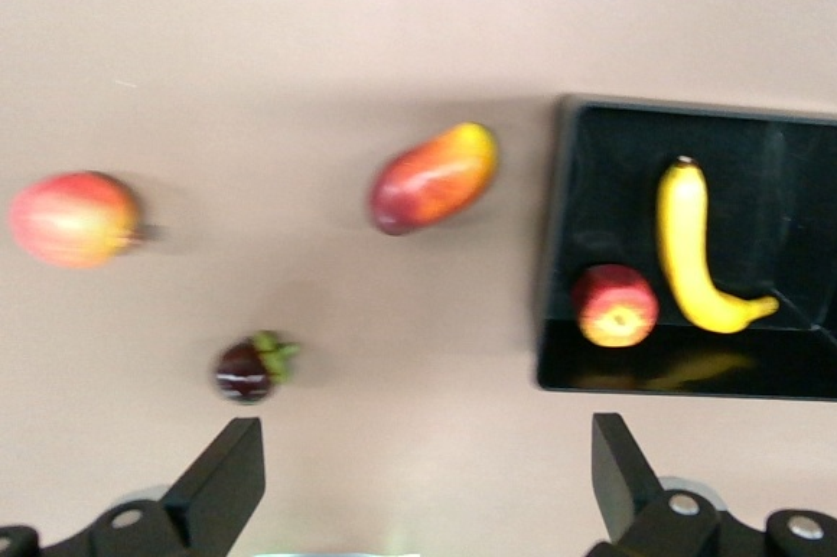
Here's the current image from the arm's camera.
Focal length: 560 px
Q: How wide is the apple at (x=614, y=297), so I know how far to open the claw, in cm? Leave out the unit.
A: 6.8
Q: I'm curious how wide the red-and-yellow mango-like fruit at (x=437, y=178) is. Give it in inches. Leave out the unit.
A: 2.4
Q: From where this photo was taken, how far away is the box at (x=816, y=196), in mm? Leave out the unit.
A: 515
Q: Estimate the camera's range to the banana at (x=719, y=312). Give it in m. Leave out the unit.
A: 0.512
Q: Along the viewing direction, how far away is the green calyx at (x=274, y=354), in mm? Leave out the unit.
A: 531
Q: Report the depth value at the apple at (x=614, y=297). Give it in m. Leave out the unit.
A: 0.478
